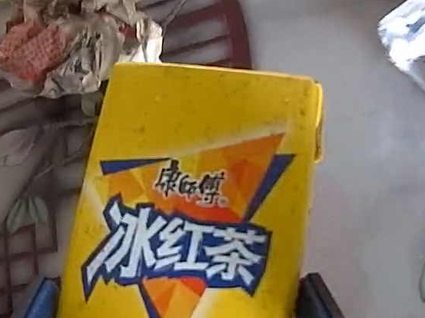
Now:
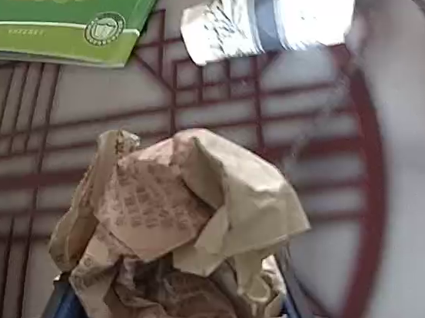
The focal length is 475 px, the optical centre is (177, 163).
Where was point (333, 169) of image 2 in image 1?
[200, 32]
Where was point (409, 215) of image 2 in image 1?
[271, 53]
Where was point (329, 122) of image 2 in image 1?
out of view
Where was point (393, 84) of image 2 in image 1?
out of view
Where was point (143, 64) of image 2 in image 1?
out of view
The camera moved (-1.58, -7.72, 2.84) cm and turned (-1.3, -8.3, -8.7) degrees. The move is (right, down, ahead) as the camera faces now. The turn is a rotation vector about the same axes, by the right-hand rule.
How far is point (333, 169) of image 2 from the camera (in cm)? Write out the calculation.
In image 1: (200, 32)
Lens distortion: too large to triangulate
Depth by eye ≈ 22.5 cm
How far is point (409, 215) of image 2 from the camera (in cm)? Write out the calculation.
In image 1: (271, 53)
Lens distortion: too large to triangulate
Depth by eye ≈ 20.2 cm
